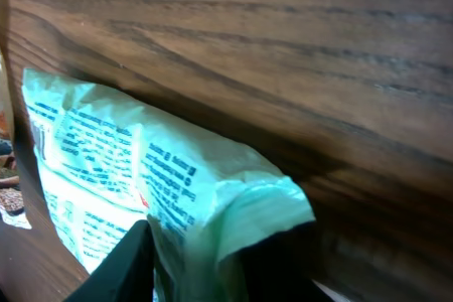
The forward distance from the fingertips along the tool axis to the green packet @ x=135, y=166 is 0.4 inches.
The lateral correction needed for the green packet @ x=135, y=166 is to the left.
